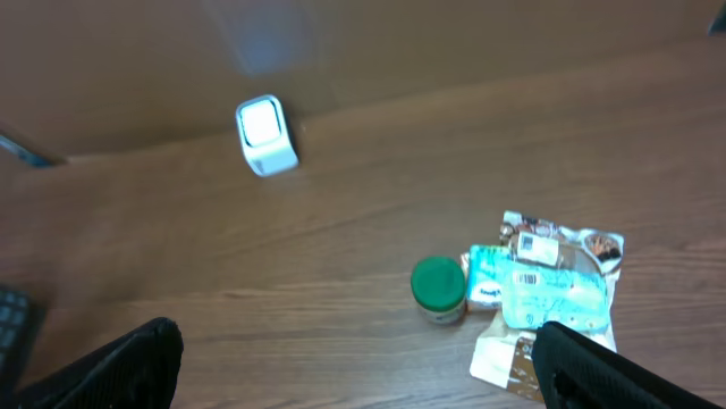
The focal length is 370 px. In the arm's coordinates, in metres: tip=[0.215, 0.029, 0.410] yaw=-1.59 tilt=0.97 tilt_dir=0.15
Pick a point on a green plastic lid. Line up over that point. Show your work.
Green plastic lid: at (437, 277)
Going straight down, the gripper lands at: (441, 399)
Gap right in the picture: about 0.011 m
Gap up in the picture: about 0.128 m
Picture right, in the arm's axes = (cos(yaw), sin(yaw)) = (cos(-1.59), sin(-1.59)) = (-0.019, -1.000)
Picture up, in the arm's axes = (-sin(yaw), cos(yaw)) = (1.000, -0.019)
Move = gap right * picture right + gap up * picture up = 0.011 * (-0.019, -1.000) + 0.128 * (1.000, -0.019) = (0.128, -0.013) m
Target = tip + move = (0.215, 0.029) + (0.128, -0.013) = (0.343, 0.016) m
Length of the move = sqrt(0.128^2 + (-0.013)^2) = 0.129 m
Already lined up (within 0.02 m)? 0.129 >= 0.02, so no
